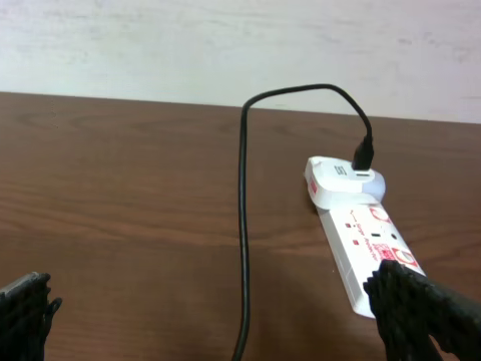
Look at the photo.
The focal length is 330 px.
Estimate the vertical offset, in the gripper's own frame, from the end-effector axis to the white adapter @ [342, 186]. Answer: Down 6.4 cm
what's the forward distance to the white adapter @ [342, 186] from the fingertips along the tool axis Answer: 21.0 cm
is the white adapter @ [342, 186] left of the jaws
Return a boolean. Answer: False
